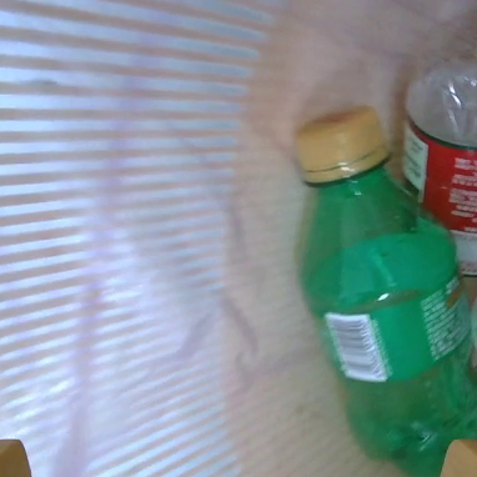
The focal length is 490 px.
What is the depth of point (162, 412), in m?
0.19
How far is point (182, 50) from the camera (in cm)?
13.8
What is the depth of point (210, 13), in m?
0.13
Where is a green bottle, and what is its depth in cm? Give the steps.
Location: (391, 340)
Edges: (315, 318), (460, 275)
Size in pixels = √((460 - 315)² + (318 - 275)²) = 151 px
Actual size ≈ 5.5 cm
Distance from the camera = focal length · actual size / size in pixels = 490 · 5.5 / 151 = 17.8 cm
